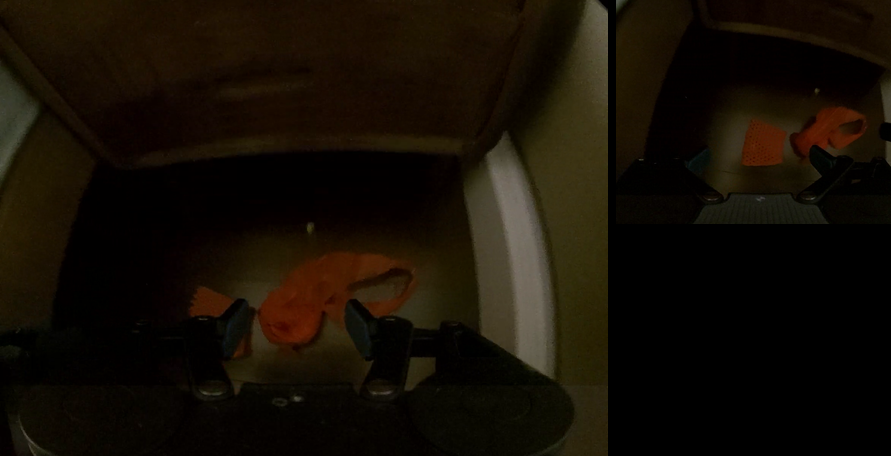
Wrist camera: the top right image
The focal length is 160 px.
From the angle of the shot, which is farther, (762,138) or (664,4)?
(762,138)

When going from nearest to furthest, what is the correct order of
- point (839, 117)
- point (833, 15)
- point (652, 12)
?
point (652, 12) → point (833, 15) → point (839, 117)

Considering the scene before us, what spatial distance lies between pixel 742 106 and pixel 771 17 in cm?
19.6

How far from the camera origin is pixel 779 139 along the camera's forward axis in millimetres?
341

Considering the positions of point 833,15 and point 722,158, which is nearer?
point 833,15

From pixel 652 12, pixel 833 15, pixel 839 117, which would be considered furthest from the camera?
pixel 839 117

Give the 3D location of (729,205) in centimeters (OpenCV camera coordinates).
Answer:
(-1.0, 3.6, 5.5)

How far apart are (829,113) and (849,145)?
0.10 meters

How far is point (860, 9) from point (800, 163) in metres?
0.32

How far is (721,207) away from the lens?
53 millimetres

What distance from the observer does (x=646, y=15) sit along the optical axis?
141mm

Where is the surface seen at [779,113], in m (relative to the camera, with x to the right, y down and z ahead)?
(0.057, 0.004, 0.352)

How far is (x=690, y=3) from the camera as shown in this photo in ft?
0.74

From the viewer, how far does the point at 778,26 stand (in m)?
0.25

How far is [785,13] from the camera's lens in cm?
21.8

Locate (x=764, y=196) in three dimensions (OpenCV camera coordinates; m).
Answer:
(0.004, 0.035, 0.060)

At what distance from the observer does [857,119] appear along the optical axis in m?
0.34

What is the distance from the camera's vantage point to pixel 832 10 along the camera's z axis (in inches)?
7.40

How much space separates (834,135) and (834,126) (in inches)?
0.87

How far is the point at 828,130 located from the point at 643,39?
358 mm

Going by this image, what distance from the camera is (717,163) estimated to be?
0.33 m

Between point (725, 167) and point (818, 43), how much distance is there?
31.2cm
